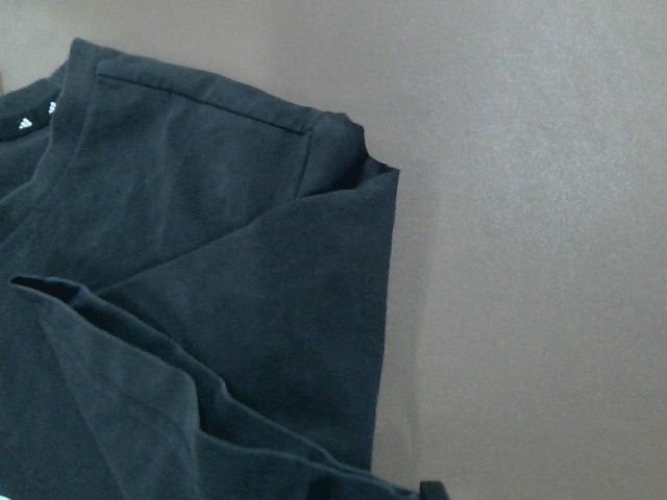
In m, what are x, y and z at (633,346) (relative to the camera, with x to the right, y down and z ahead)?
(0.097, 0.032, 0.157)

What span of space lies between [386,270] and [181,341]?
0.279ft

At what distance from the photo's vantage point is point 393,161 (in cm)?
19.1

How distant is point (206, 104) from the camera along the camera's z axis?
21.5 centimetres

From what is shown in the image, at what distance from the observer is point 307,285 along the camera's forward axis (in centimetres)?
17.9

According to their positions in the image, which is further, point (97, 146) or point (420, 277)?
point (97, 146)

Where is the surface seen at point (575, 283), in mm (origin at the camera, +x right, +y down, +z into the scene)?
(83, 12, 165)

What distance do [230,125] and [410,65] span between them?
80mm

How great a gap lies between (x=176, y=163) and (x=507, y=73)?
0.14 metres

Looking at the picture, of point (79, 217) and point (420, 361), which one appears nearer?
point (420, 361)

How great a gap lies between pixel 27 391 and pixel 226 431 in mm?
96

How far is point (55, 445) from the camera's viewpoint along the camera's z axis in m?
0.19

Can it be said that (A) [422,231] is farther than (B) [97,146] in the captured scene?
No

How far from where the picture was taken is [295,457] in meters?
0.16

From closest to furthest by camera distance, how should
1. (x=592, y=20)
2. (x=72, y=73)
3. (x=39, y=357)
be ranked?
(x=592, y=20)
(x=39, y=357)
(x=72, y=73)

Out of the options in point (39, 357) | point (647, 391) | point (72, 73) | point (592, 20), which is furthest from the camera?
point (72, 73)

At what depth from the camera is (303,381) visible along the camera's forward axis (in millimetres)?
174

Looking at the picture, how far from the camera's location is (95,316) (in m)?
0.20

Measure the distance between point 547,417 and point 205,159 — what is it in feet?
0.54

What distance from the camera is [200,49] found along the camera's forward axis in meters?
0.23

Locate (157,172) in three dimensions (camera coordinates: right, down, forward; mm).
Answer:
(-79, -34, 214)

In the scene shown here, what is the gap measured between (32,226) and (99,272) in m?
0.04

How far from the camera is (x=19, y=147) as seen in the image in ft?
0.78
